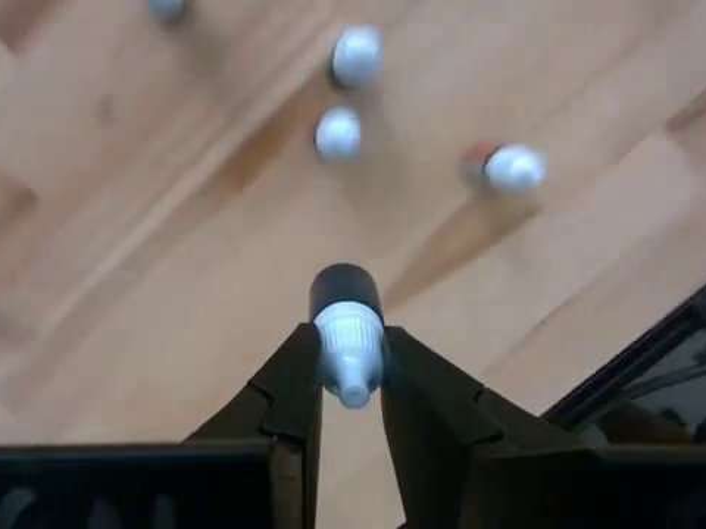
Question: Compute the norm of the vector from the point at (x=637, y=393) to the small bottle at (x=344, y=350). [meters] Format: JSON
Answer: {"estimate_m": 0.258}

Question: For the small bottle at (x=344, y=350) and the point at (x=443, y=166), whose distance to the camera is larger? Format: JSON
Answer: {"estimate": "point at (x=443, y=166)"}

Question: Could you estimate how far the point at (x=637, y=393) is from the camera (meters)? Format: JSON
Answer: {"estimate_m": 0.287}

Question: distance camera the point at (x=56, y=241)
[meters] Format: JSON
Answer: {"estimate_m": 0.215}

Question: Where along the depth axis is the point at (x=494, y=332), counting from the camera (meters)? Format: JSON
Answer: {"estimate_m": 0.272}

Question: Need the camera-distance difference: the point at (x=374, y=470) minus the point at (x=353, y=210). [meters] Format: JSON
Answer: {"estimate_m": 0.052}

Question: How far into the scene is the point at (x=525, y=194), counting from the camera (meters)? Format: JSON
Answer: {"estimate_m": 0.249}

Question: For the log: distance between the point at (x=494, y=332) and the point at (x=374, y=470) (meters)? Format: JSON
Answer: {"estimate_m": 0.111}

